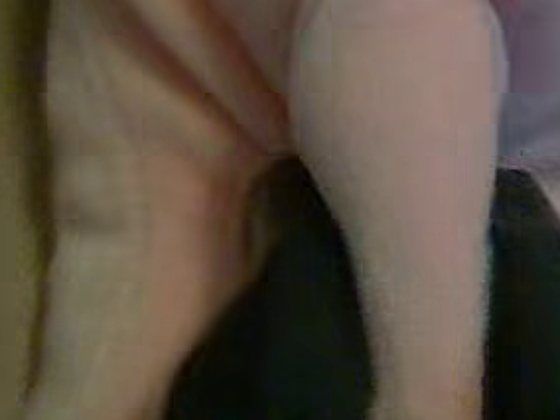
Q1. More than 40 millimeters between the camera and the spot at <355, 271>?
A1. Yep

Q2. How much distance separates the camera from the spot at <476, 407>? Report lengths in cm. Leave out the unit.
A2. 6.3

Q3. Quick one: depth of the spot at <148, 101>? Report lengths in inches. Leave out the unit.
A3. 4.1

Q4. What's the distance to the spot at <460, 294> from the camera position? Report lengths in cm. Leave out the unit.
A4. 6.8

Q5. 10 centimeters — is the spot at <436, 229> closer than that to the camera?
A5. Yep

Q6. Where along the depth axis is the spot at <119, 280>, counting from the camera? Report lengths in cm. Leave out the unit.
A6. 10.2

